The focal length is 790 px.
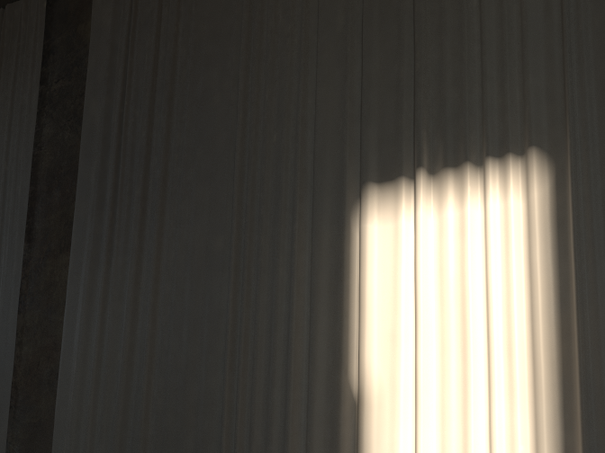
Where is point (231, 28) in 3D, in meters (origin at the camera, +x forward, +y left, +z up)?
(9.86, 0.85, 2.30)

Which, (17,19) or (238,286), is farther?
(17,19)

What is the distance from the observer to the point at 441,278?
7.43 m

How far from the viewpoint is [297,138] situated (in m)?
8.75

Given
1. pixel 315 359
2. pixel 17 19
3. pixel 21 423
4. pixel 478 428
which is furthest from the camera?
pixel 17 19

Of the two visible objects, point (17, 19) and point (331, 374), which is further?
point (17, 19)

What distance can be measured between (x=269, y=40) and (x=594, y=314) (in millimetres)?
4823

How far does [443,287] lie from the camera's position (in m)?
7.38

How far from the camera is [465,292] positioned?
724cm

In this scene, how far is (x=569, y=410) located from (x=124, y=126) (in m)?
6.44

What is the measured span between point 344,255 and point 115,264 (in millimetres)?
3136

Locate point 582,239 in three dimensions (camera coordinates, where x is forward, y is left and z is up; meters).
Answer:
(6.93, -2.35, -0.13)

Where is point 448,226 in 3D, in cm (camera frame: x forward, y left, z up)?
(756, -135, -2)

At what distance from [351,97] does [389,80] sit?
0.42m

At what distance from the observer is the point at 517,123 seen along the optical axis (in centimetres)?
762

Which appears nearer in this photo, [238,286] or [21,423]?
[238,286]

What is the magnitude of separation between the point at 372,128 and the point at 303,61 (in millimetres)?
1291

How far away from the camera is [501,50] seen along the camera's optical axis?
7.91 metres

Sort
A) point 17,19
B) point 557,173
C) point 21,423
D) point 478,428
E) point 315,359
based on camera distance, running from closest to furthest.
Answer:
point 478,428
point 557,173
point 315,359
point 21,423
point 17,19

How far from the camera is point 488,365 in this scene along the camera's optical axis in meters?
6.95

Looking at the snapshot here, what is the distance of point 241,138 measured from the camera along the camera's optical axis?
918 cm

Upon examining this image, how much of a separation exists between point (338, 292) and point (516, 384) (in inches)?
78.6

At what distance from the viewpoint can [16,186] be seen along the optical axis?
11.1 m
